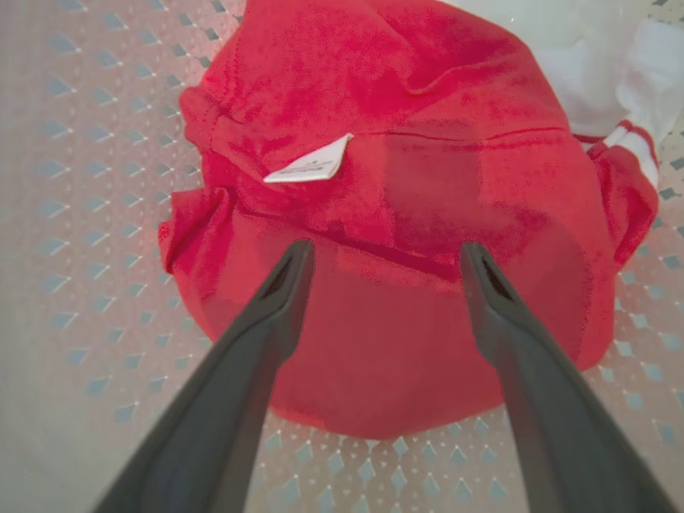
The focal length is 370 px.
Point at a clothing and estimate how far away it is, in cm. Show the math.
Position in the image: (407, 200)
Endpoints: (322, 427), (468, 13)
Size in the image = sqrt((468 - 322)^2 + (427 - 13)^2) = 439 px
Real size: about 19.8 cm
Depth = focal length * real size / size in the image = 370 * 19.8 / 439 = 16.7 cm
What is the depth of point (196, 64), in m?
0.152
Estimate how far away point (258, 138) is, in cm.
16.5
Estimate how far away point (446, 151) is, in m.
0.156
